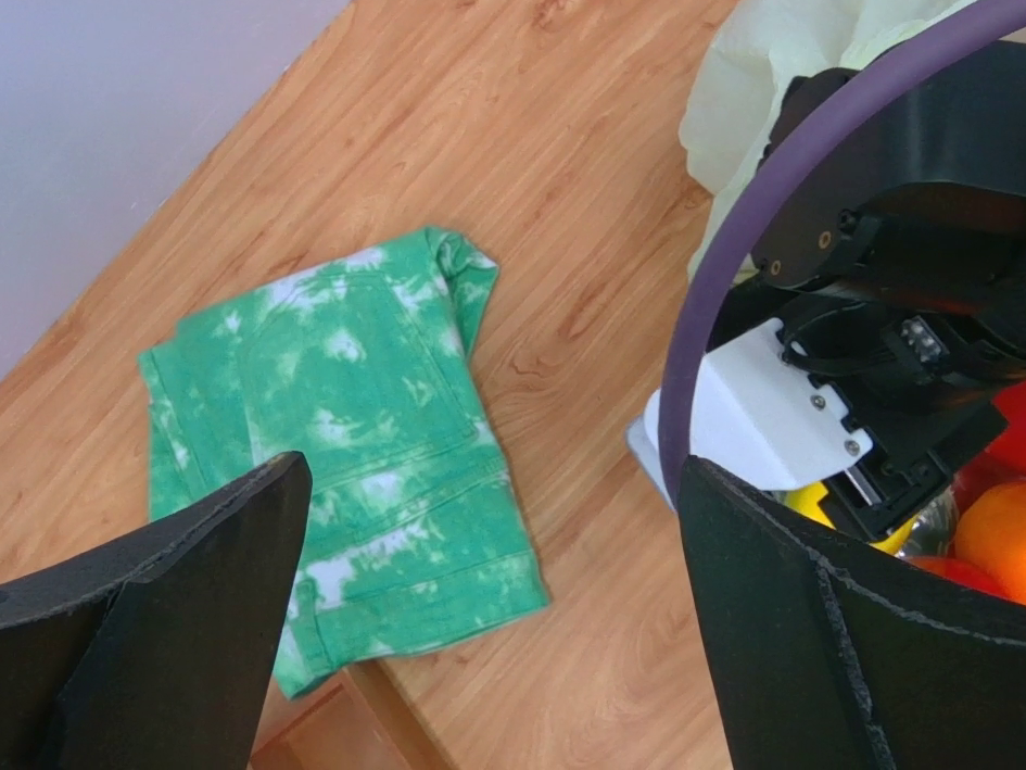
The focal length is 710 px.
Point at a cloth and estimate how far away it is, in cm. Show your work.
Pixel: (346, 428)
Edges: (285, 278), (412, 654)
Apparent size = sqrt((412 - 285)^2 + (654 - 278)^2) = 397 px
True size: about 28.6 cm
Distance = focal length * true size / apparent size = 710 * 28.6 / 397 = 51.1 cm
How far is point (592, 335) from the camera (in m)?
0.501
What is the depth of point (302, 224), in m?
0.570
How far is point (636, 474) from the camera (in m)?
0.476
